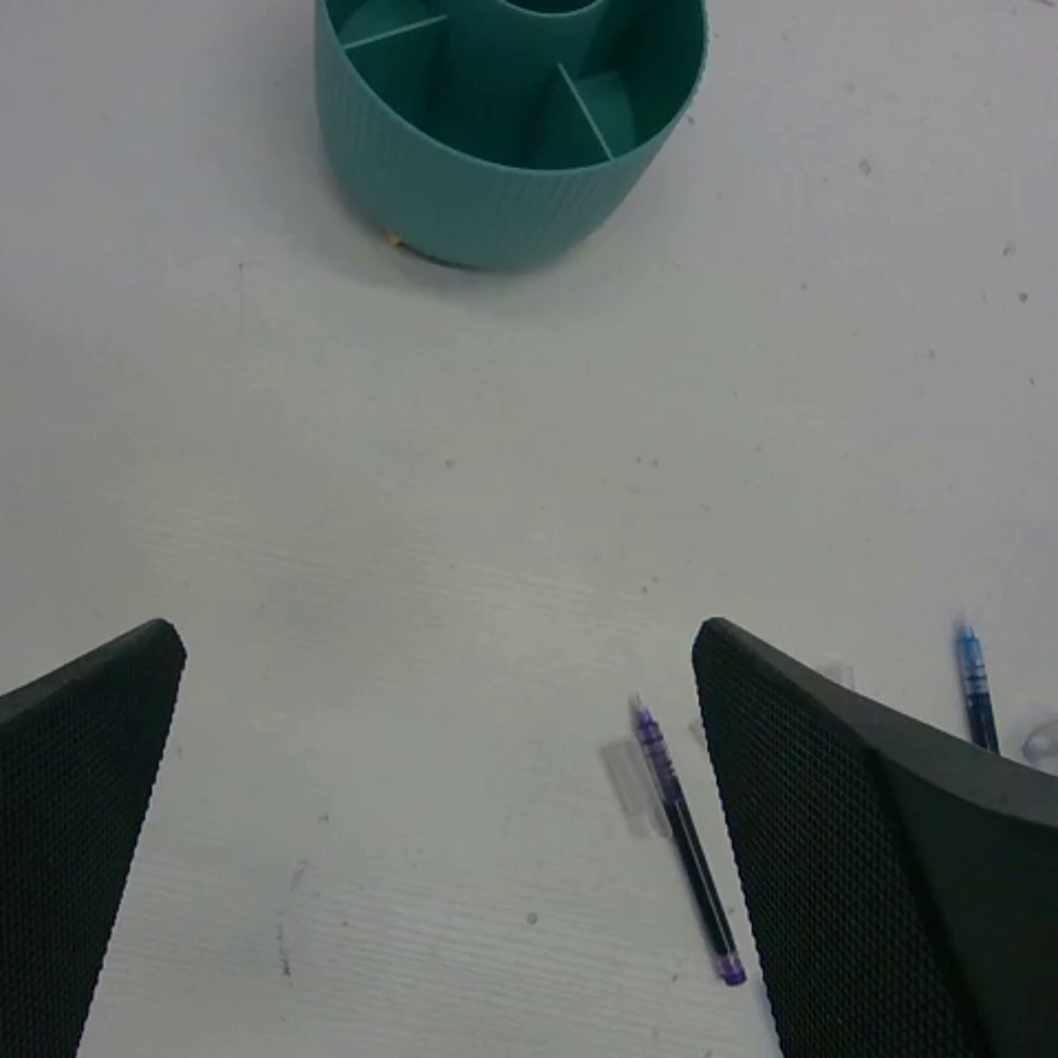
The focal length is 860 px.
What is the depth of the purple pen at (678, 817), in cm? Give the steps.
Real size ≈ 12.0 cm
Edge pixels: (637, 700), (737, 985)
Size in pixels = √((737 − 637)² + (985 − 700)²) = 302 px
Distance from the camera = focal length × real size / size in pixels = 860 × 12.0 / 302 = 34.2 cm
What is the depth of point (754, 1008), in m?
0.352
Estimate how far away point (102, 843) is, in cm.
11.3
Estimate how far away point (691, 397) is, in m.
0.402
